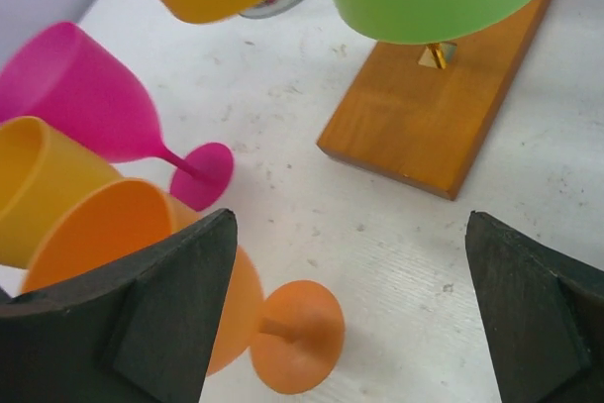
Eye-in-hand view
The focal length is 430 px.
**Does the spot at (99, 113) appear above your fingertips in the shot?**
Yes.

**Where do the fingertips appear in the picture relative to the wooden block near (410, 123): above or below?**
Below.

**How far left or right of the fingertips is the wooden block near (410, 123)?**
Right: 0.041 m.

